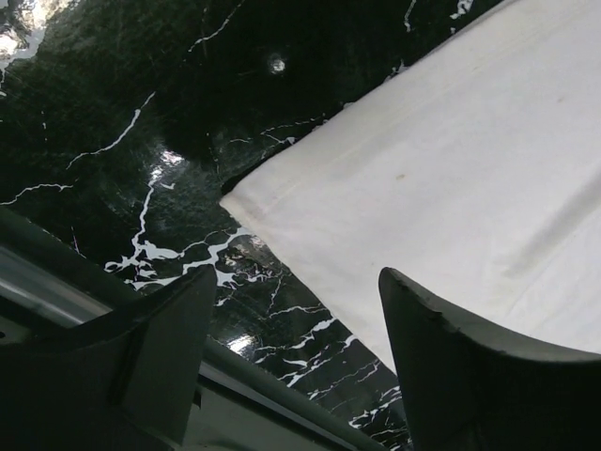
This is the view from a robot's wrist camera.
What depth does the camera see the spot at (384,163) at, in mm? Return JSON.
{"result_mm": 190}
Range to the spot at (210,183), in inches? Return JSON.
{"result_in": 7}
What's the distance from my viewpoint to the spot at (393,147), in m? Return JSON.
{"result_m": 0.19}
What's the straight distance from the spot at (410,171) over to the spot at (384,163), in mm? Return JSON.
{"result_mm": 17}
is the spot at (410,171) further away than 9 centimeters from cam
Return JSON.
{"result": true}
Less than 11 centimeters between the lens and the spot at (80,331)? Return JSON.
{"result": true}
